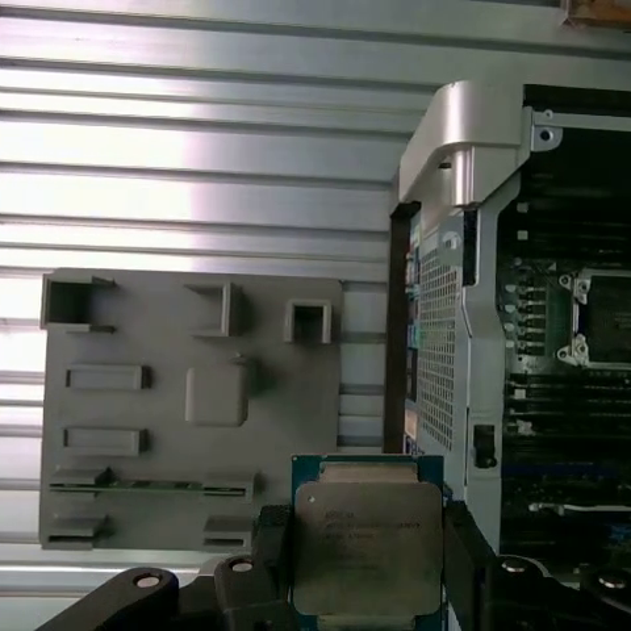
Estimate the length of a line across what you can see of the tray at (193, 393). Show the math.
Actual size ≈ 21.7 cm
Edges: (45, 408), (337, 415)
Size in pixels = √((337 - 45)² + (415 - 408)²) = 292 px
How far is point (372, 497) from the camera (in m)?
0.149
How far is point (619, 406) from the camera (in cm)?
39.1
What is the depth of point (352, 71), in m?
0.409
